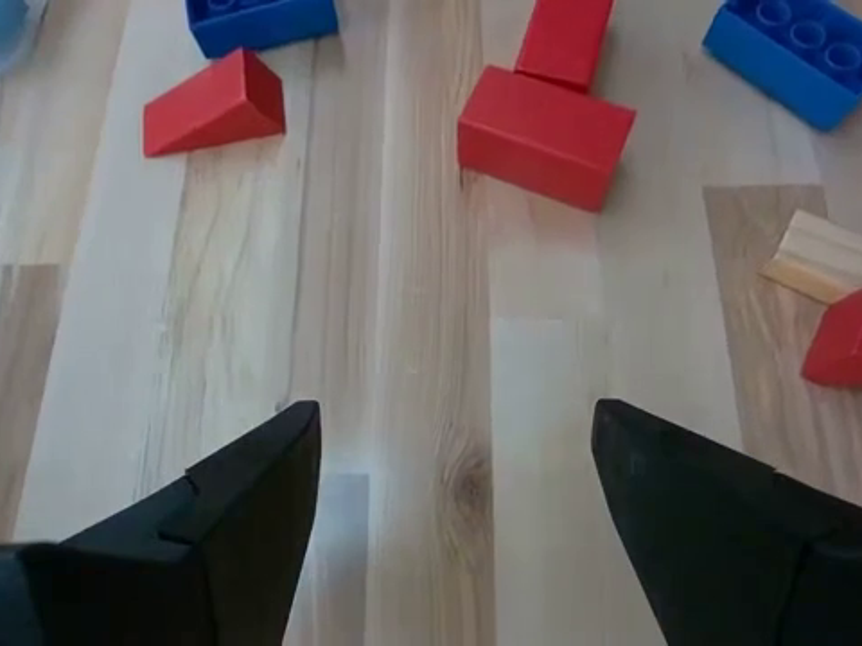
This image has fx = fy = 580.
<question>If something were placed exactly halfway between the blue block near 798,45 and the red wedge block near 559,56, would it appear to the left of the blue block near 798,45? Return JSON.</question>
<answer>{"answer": "yes"}</answer>
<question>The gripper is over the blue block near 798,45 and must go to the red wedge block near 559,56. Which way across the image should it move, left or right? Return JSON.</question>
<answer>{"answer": "left"}</answer>
